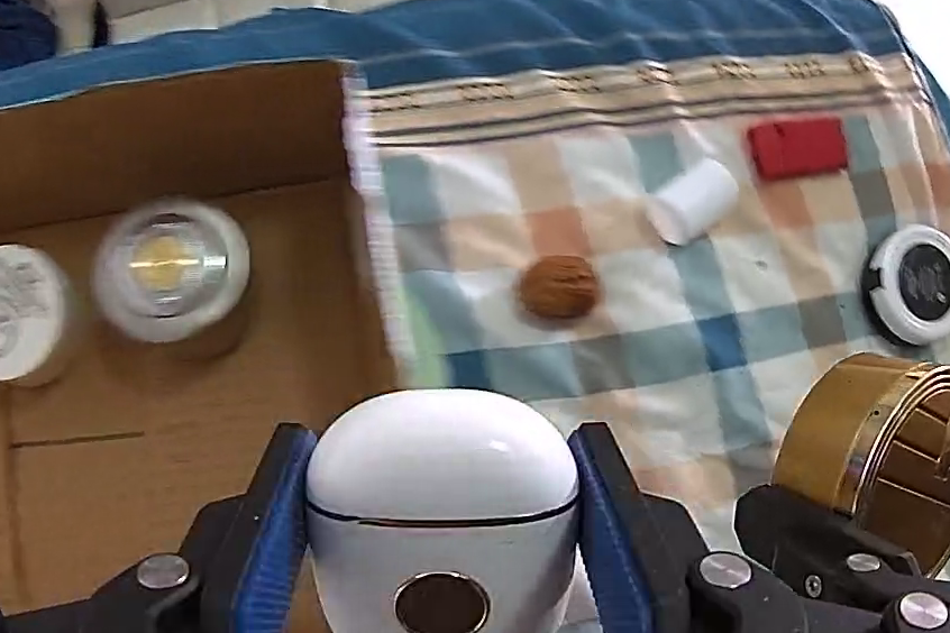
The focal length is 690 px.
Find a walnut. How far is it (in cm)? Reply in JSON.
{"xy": [560, 289], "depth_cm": 33.2}
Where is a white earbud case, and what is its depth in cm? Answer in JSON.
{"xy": [440, 552], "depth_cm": 9.9}
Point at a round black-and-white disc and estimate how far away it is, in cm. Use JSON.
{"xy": [920, 283], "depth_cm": 34.5}
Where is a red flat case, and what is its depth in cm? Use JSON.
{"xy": [800, 148], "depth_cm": 37.0}
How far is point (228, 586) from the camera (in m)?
0.075
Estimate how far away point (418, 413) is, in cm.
10.5
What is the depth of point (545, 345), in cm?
34.4
